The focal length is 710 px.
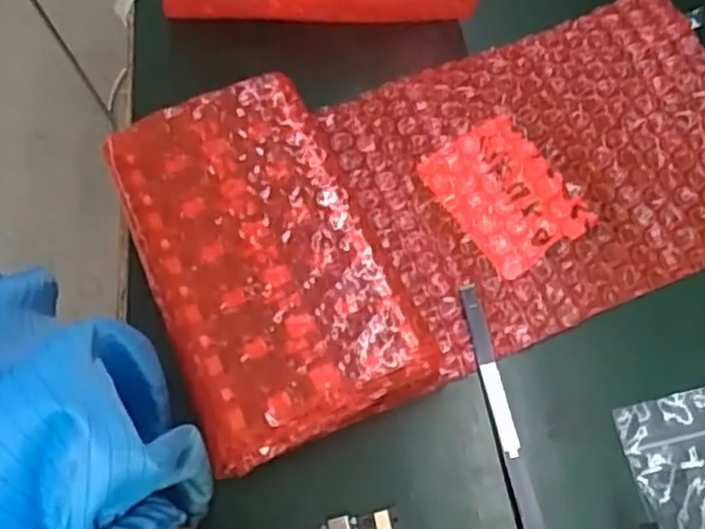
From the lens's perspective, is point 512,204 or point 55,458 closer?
point 55,458

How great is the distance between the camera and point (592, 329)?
0.275 m

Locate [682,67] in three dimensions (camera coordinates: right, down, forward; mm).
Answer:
(152, -91, 318)

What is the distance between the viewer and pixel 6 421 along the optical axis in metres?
0.196

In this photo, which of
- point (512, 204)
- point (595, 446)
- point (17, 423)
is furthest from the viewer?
point (512, 204)

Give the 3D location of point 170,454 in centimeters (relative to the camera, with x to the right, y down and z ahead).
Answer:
(-5.9, 6.3, 24.2)

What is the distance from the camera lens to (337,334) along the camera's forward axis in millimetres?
259

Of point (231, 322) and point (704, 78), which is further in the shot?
point (704, 78)

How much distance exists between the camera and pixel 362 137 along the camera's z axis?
0.328m

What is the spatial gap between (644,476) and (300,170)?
17.6cm

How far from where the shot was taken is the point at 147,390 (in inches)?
10.11

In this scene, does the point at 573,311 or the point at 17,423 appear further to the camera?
the point at 573,311

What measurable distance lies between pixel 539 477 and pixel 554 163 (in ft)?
0.444

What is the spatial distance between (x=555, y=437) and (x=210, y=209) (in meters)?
0.160

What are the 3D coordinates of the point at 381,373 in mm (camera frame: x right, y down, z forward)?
(11, 39, 250)

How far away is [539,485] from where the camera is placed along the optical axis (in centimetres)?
25.5

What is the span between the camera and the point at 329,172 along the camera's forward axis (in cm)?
29.2

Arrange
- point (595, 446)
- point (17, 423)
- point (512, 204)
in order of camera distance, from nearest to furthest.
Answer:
point (17, 423)
point (595, 446)
point (512, 204)

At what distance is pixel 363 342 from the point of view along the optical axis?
0.836 feet

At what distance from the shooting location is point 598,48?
0.336 m

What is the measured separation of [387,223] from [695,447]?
0.498ft

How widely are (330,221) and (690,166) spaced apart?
16.0cm

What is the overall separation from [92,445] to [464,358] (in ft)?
0.453
